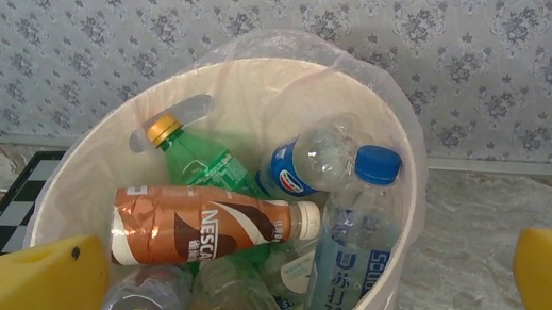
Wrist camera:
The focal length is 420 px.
To line up with the bin @ (230,68), the gripper must shift left.
Only counting the approach direction, the bin @ (230,68) is forward of the fingertip plane by 287 millimetres.
